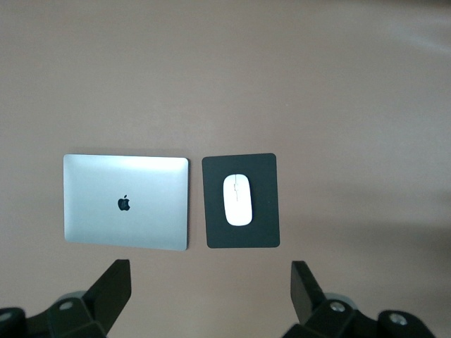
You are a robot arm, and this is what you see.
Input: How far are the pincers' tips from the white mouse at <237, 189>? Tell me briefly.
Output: From the end effector fingertips to the white mouse at <237, 189> it is 42.4 cm.
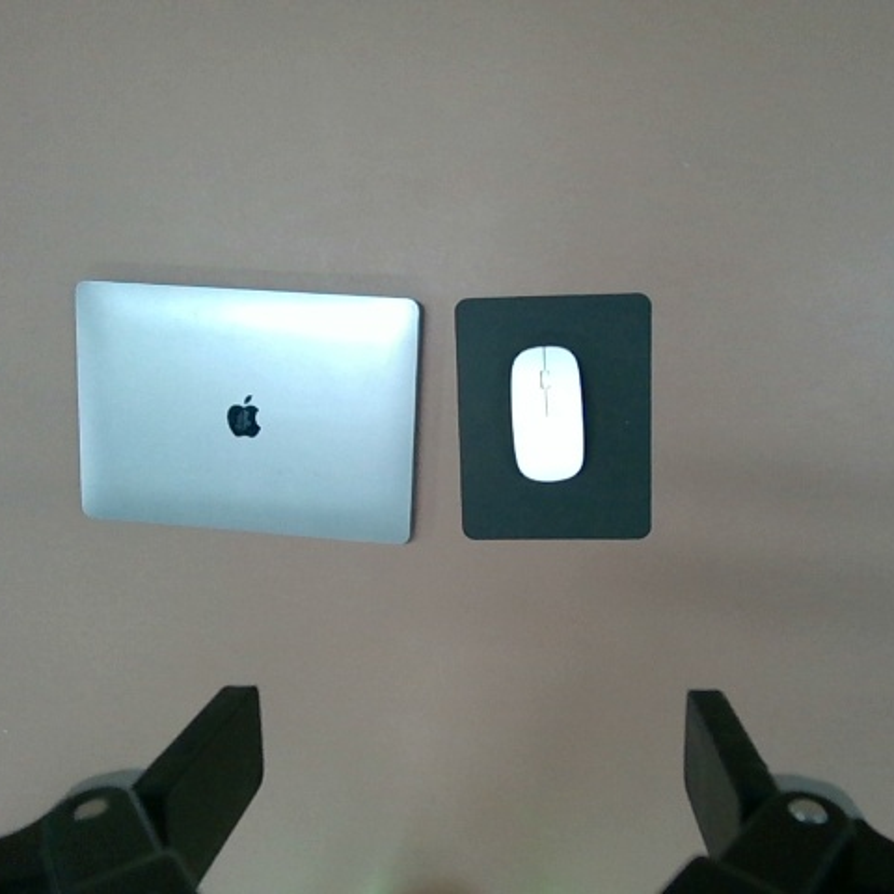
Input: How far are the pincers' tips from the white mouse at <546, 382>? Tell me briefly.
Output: From the end effector fingertips to the white mouse at <546, 382> it is 44.7 cm.
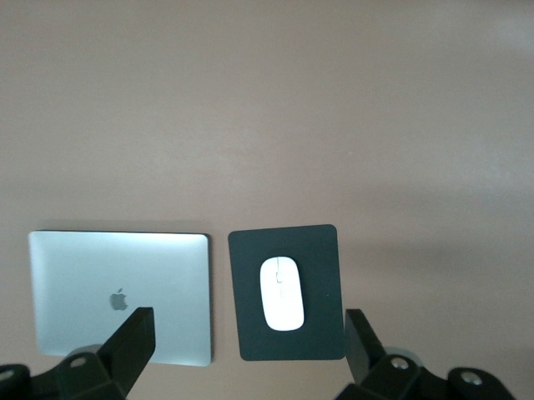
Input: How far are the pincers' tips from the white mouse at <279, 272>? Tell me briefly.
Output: From the end effector fingertips to the white mouse at <279, 272> it is 31.0 cm.
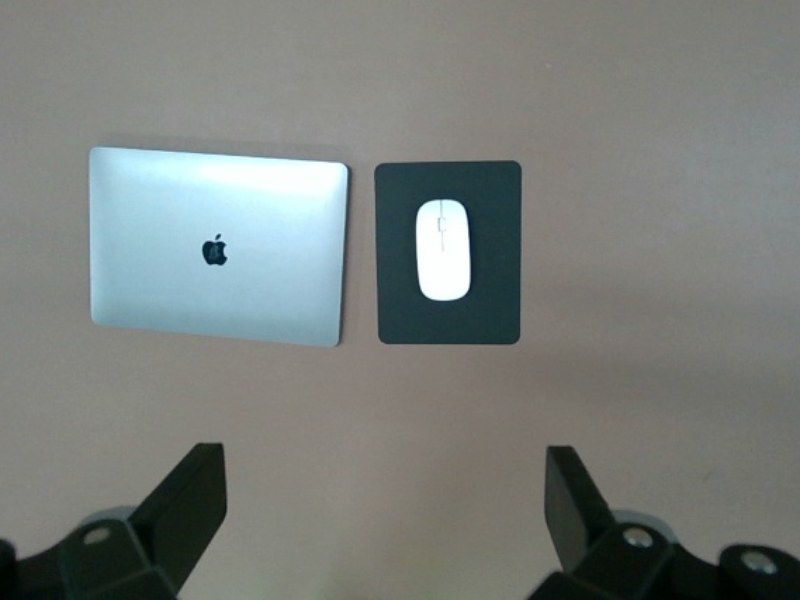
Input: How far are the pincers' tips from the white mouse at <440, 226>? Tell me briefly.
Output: From the end effector fingertips to the white mouse at <440, 226> it is 44.8 cm.
